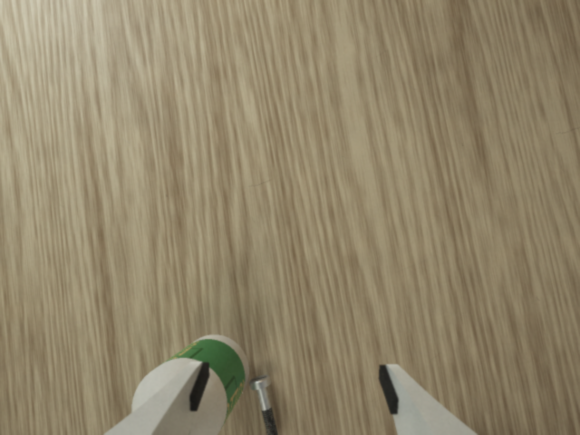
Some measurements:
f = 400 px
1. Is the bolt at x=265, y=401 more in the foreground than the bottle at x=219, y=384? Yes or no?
No.
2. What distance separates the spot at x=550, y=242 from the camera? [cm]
28.3
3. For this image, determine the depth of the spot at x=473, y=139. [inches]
11.6
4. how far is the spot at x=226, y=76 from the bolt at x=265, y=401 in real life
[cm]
24.5
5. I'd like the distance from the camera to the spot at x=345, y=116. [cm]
30.4
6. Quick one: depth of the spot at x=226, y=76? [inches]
12.4
